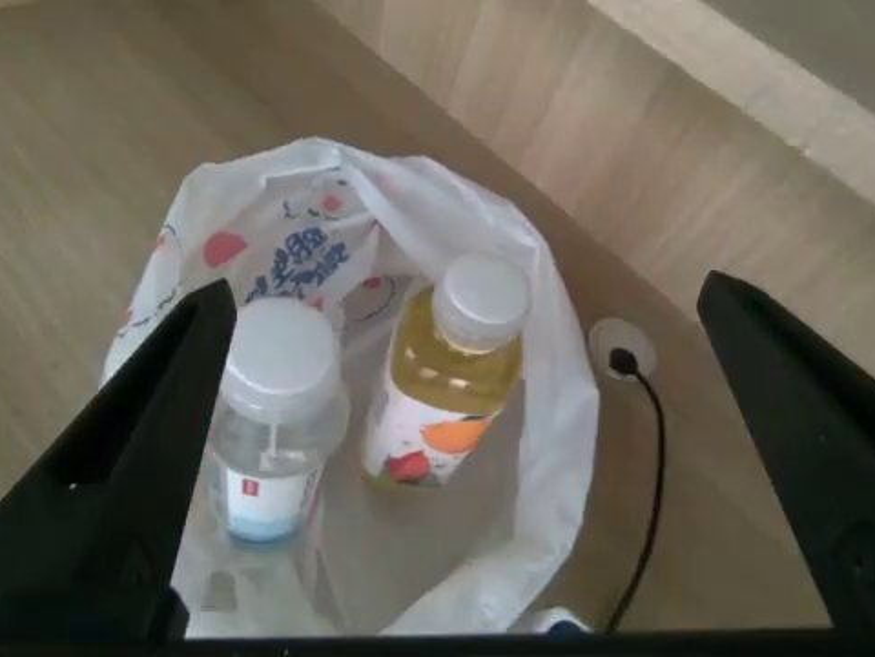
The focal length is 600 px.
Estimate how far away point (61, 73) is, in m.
0.51
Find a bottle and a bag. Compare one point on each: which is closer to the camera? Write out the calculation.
Bottle: pixel (452, 358), depth ≈ 25.8 cm
Bag: pixel (329, 225), depth ≈ 37.6 cm
Depths: 25.8 < 37.6
Answer: bottle
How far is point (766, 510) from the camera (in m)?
0.42
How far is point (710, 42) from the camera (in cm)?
24.1
